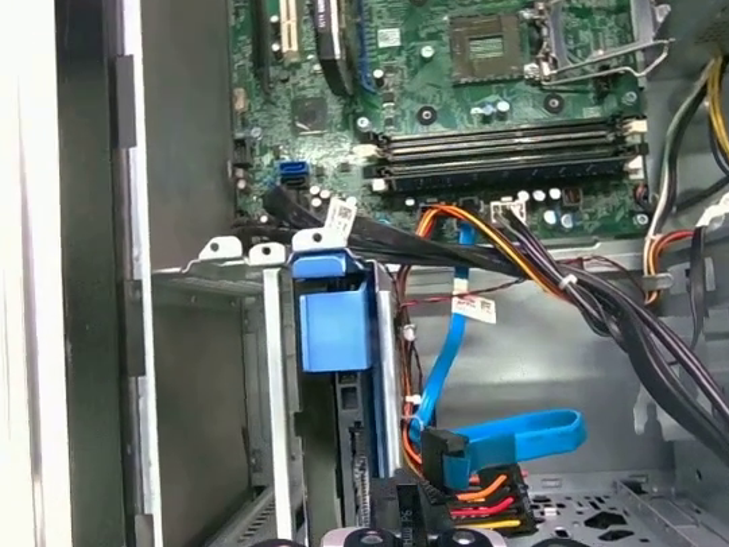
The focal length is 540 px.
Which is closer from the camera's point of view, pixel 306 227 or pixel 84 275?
pixel 84 275

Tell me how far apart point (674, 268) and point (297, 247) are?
8.11 inches

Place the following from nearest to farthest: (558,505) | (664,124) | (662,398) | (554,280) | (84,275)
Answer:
(84,275)
(662,398)
(554,280)
(558,505)
(664,124)

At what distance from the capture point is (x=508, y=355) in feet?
1.077

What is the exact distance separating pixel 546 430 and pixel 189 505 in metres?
0.151

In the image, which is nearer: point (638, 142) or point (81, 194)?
point (81, 194)

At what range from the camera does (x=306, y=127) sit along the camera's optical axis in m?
0.335

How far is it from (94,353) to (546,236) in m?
0.246

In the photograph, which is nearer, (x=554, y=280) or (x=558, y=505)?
(x=554, y=280)

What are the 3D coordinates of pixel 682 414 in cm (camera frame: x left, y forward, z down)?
(-12.1, 19.6, 5.3)

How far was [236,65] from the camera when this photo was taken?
0.345 meters

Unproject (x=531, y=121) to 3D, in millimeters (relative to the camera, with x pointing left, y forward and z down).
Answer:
(-100, 320, -90)

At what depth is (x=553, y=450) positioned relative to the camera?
0.187 meters

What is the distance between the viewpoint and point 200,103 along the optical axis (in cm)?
28.2

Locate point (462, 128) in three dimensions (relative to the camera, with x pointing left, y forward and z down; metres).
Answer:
(-0.059, 0.325, -0.087)

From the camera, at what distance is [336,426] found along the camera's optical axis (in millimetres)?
182

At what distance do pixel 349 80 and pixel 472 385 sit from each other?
0.194 metres

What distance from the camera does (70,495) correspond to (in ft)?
0.549

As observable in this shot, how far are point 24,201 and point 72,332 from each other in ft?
0.847

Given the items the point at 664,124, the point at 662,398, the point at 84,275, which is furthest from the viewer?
the point at 664,124

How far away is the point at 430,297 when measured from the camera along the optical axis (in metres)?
0.334

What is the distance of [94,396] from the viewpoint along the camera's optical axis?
0.556ft

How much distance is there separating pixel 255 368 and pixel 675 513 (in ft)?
0.822
